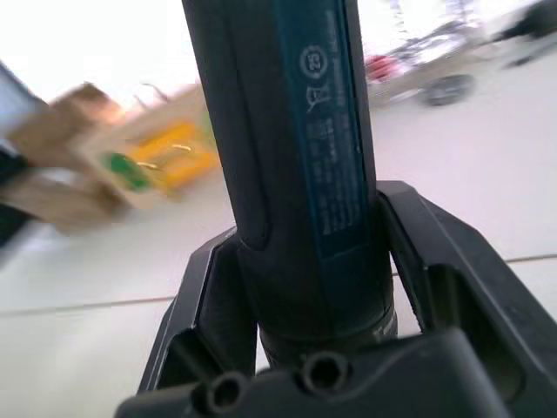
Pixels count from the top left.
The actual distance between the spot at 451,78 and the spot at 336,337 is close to 39.0cm.
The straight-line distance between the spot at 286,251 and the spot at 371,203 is 2.0cm.
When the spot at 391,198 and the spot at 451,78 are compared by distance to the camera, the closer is the spot at 391,198.
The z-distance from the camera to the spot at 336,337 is 7.2cm.
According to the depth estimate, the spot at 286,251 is 6.6cm from the camera.
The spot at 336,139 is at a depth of 6.1cm.
